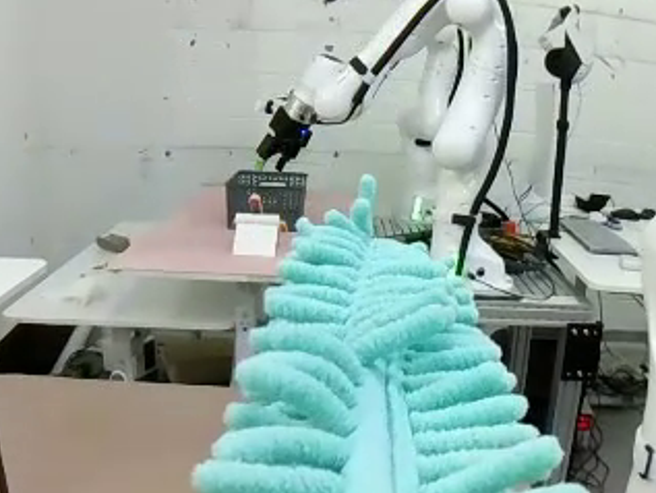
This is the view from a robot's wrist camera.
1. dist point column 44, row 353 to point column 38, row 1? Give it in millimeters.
The vector from point column 44, row 353 to point column 38, row 1 has a length of 1562 millimeters.
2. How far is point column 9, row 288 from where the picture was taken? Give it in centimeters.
In this image, the depth of point column 9, row 288 is roughly 121.1 centimeters.
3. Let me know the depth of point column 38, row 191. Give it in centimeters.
The range from the camera to point column 38, row 191 is 313.9 centimeters.
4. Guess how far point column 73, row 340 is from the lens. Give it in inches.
The range from the camera to point column 73, row 340 is 93.1 inches.
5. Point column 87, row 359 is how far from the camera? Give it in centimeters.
Point column 87, row 359 lies at roughly 234.1 centimeters from the camera.
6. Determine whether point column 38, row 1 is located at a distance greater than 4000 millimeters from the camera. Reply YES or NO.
NO
